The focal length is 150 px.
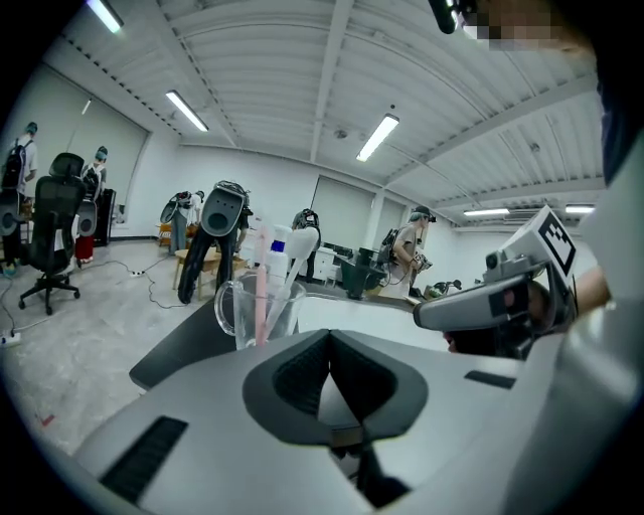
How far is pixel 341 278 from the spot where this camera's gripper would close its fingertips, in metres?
3.502

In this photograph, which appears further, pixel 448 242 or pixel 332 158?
pixel 448 242

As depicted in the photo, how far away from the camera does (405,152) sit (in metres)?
2.060

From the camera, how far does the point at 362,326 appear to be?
34.5 cm

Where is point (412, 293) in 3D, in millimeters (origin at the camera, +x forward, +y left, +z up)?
(2530, -1599, -679)

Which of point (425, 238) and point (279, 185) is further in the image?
point (425, 238)

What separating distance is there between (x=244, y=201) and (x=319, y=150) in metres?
2.540

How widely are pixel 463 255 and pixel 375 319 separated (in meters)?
5.435

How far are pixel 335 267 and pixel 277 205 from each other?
1999mm

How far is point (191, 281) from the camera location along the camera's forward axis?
120.6cm

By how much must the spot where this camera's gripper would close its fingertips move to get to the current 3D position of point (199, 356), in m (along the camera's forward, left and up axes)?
(0.020, 0.156, -0.066)

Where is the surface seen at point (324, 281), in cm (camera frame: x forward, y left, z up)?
(335.4, 0.8, -55.5)

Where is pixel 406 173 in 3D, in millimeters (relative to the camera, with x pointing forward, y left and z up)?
(2721, -1690, 1731)

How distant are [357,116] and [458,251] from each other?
192.27 inches

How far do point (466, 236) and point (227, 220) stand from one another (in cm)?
592.9

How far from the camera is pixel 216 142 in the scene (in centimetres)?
269.7

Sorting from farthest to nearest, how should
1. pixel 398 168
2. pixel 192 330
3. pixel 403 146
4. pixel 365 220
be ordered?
pixel 365 220 → pixel 398 168 → pixel 403 146 → pixel 192 330

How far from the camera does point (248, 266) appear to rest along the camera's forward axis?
3.191 metres

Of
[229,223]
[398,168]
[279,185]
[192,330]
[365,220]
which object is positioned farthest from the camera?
[365,220]

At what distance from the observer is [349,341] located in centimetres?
8.9

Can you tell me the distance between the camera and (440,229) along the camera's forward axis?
13.312 feet

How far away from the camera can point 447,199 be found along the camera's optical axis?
3.264 meters

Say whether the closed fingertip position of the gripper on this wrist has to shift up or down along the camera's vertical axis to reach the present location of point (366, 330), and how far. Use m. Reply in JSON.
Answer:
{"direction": "down", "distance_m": 0.120}

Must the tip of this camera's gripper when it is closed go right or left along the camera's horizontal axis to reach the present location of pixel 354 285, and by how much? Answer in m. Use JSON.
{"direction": "right", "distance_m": 0.101}

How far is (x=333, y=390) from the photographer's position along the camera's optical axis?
0.143 m

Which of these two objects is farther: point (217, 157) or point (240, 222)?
point (217, 157)

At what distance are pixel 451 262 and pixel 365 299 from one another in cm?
548.9
